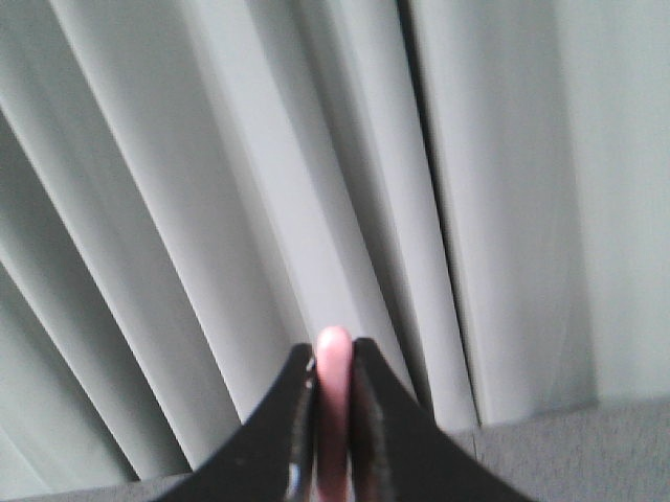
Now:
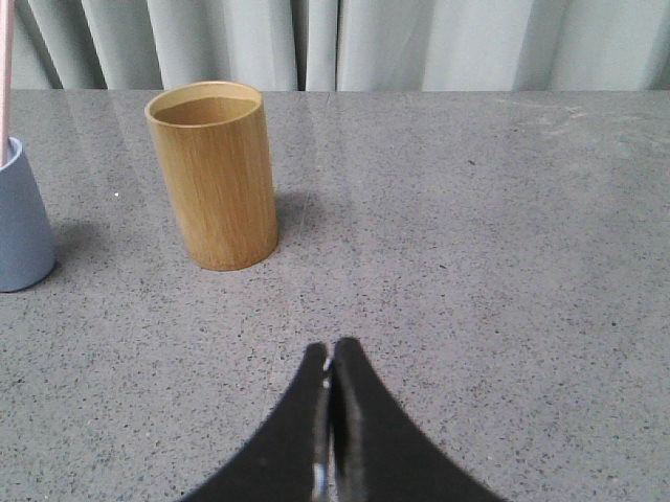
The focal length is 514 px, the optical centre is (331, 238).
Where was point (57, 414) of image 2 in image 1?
out of view
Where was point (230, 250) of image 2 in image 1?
out of view
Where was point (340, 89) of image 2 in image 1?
[487, 422]
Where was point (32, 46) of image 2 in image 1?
[102, 442]
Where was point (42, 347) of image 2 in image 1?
out of view
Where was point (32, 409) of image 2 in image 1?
out of view
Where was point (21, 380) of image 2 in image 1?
out of view
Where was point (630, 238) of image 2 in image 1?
out of view
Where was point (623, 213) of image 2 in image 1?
out of view
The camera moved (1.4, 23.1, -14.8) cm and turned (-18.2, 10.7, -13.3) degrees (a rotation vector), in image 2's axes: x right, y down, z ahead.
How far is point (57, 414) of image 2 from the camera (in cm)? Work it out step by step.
In image 1: out of view, so can't triangulate
Depth ≈ 31.9 cm
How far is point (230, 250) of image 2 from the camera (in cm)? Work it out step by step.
In image 1: out of view, so can't triangulate
Depth ≈ 40.5 cm
